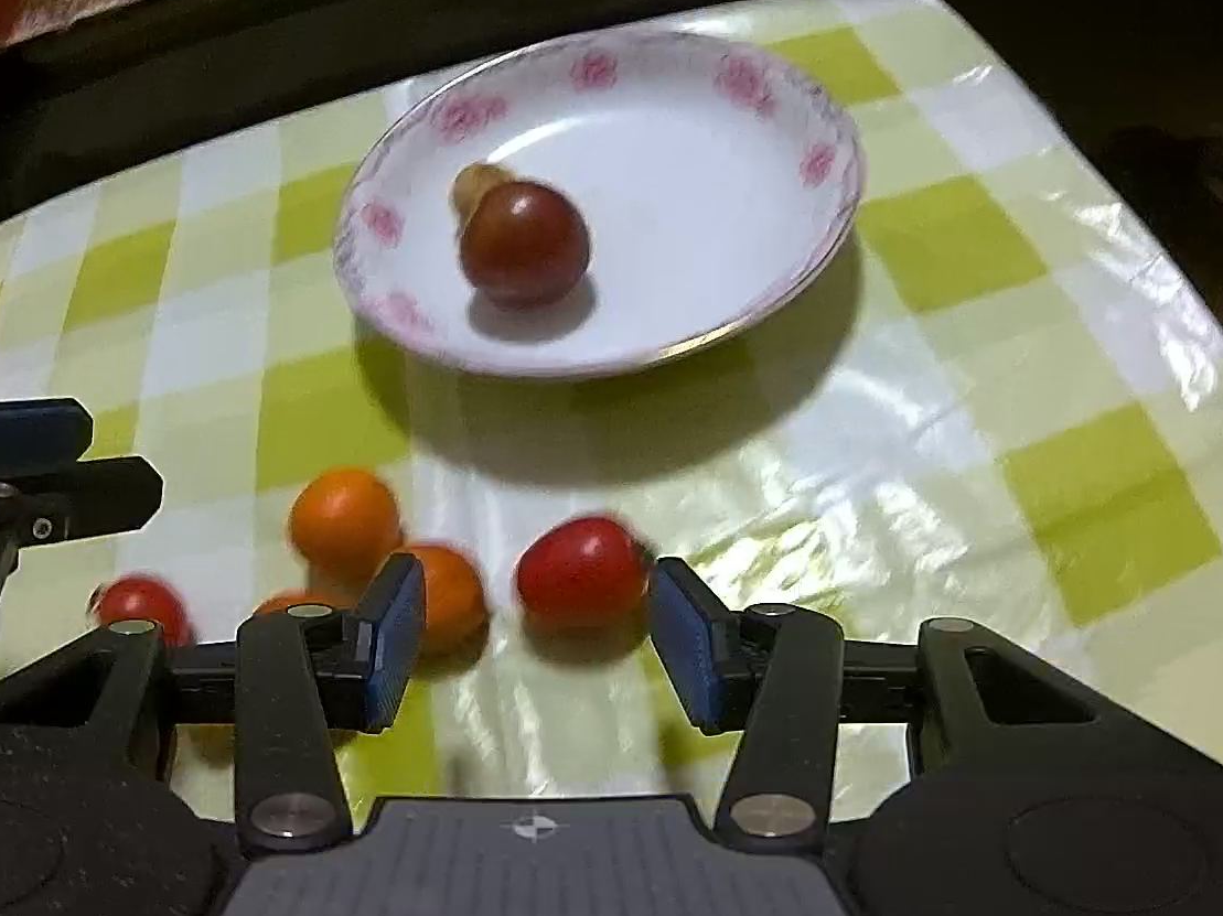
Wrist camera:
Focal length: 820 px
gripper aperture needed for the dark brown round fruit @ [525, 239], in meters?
0.040 m
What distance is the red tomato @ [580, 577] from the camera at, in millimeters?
193 mm
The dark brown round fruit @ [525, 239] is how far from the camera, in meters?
0.251 m
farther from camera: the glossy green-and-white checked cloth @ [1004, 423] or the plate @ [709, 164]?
the plate
